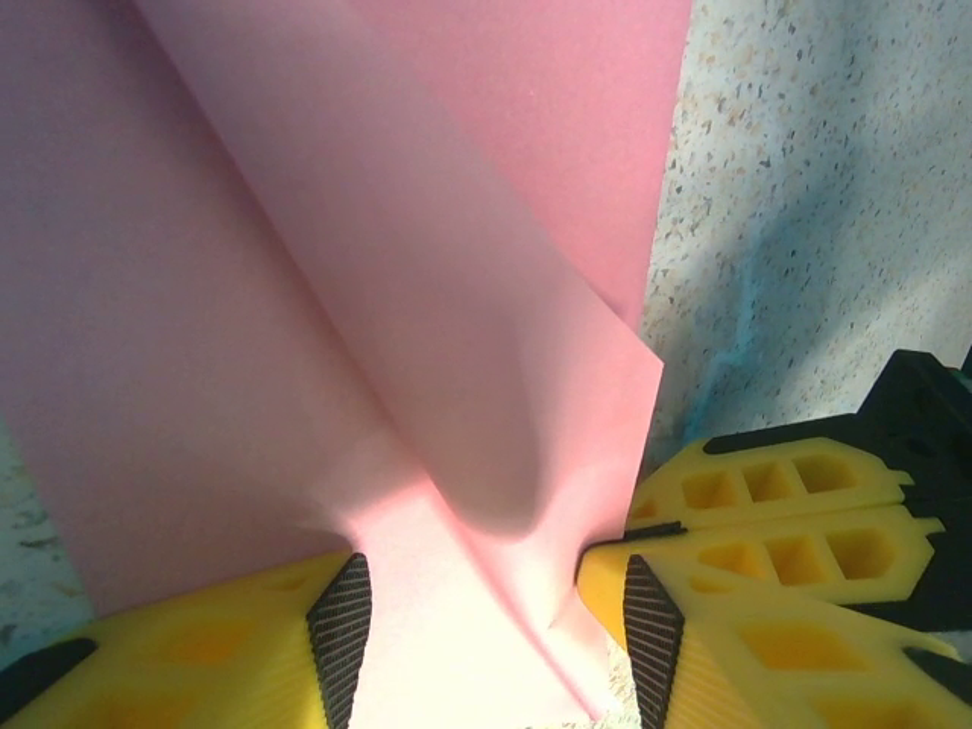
> from the fingertips, is the pink sheet @ (353,340) under 10 cm away
A: No B: Yes
B
